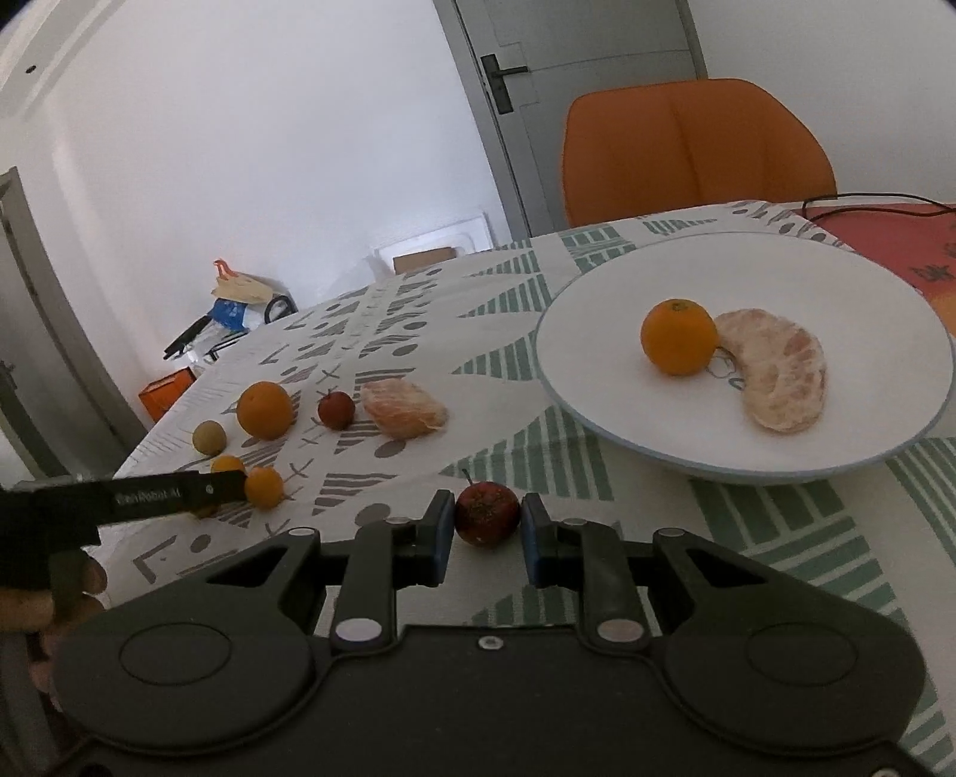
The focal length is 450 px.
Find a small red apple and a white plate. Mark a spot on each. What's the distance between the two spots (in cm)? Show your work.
Small red apple: at (486, 508), depth ≈ 13.1 cm
White plate: at (874, 400), depth ≈ 13.6 cm
Offset in the image plane ≈ 16.6 cm
Depth offset = 13.6 - 13.1 = 0.5 cm
Straight-line distance = √(offset in the image plane² + depth offset²) = √(16.6² + 0.5²) = 16.6 cm
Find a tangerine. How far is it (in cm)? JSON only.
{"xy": [263, 411], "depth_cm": 27.2}
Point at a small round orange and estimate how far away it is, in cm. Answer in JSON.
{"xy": [679, 333], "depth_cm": 19.3}
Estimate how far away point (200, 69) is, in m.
1.187
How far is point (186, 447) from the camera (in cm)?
31.7
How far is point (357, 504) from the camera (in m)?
0.207
